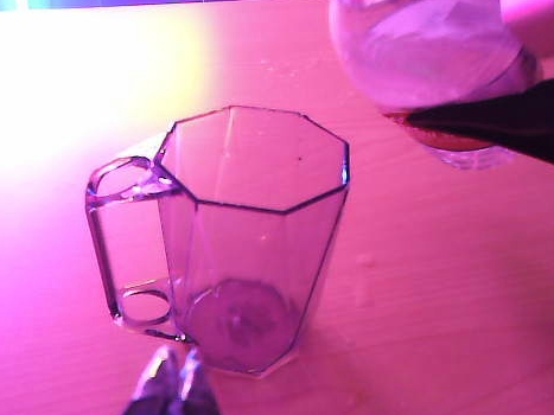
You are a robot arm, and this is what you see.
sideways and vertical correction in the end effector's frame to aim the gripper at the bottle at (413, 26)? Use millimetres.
The gripper should go 73 millimetres right and 26 millimetres up.

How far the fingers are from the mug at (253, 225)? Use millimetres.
roughly 96 millimetres

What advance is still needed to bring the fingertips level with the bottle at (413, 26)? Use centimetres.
12.9 centimetres from the fingertips.

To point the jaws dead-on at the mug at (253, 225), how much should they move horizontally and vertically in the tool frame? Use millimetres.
In gripper coordinates, pointing the fingers straight at the mug at (253, 225) calls for a shift of 15 millimetres right and 33 millimetres down.

